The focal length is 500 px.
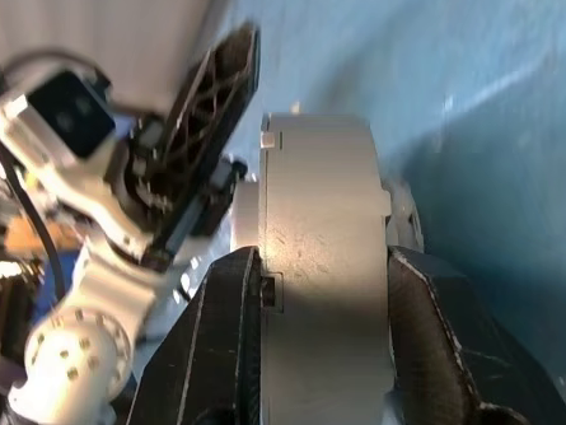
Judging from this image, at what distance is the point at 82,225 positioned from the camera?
24.7cm

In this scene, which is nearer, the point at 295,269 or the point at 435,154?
the point at 295,269

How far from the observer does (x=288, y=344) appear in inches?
3.68

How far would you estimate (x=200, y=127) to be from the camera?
0.661 ft

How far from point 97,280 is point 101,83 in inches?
4.05

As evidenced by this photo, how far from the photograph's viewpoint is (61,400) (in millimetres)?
255

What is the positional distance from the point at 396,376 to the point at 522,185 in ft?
0.21

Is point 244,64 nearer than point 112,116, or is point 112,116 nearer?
point 244,64

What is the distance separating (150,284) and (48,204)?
6.8 cm

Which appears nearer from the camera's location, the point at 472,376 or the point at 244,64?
the point at 472,376

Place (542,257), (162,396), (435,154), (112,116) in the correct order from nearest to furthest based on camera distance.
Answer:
(162,396)
(542,257)
(435,154)
(112,116)

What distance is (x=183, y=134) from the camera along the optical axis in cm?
20.3

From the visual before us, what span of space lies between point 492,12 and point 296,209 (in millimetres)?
95

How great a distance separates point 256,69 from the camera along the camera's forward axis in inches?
7.83

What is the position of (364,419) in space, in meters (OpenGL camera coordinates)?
(0.016, -0.041, -0.099)

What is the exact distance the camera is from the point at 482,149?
0.14m

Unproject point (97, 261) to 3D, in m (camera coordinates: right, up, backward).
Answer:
(-0.099, -0.026, -0.263)

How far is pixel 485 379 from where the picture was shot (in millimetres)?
63

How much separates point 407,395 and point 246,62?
0.14m

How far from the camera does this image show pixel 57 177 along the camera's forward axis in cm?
22.0

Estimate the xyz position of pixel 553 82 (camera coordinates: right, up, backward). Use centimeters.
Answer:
(6.5, 3.2, -12.3)

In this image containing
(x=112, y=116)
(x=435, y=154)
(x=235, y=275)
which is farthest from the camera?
(x=112, y=116)

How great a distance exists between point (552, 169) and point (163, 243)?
157 millimetres
